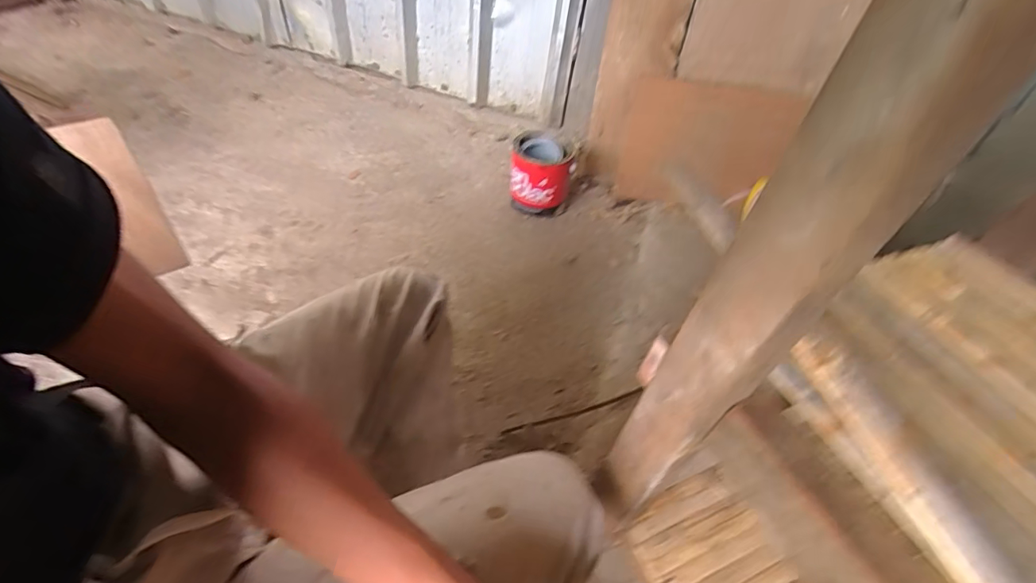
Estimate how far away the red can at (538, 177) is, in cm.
118.8
